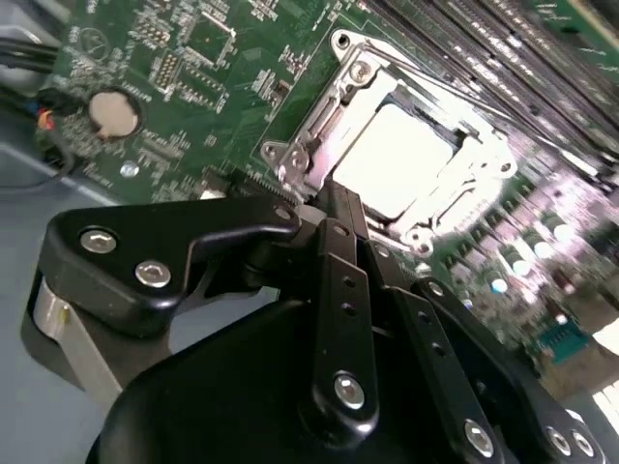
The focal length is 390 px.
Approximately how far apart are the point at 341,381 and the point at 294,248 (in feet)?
0.169

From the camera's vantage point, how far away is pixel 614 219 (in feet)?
0.623

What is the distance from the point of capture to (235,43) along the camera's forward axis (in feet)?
0.509

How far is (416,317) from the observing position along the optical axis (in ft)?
0.296

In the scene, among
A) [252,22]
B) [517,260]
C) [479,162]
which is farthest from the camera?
[517,260]

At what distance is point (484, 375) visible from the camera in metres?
0.094

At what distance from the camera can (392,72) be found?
15.5 centimetres

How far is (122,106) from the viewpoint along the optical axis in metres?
0.164

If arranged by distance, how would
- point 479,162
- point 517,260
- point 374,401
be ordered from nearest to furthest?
point 374,401, point 479,162, point 517,260

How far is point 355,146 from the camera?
16.7cm

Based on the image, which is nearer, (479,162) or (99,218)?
(99,218)

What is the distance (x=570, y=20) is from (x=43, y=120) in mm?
198

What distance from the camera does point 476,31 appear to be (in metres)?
0.147

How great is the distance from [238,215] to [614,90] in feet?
0.540

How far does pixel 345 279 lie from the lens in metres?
0.094

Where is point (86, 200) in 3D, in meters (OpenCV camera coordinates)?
(-0.105, -0.014, 0.181)

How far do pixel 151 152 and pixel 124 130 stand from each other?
0.050ft

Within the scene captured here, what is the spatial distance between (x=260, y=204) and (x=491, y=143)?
0.117 meters

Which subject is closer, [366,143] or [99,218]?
[99,218]

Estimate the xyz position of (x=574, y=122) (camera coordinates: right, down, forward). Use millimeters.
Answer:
(116, -47, 164)

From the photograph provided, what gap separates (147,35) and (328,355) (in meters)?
0.150

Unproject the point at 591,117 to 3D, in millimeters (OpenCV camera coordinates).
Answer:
(122, -48, 163)

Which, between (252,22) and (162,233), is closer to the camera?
(162,233)
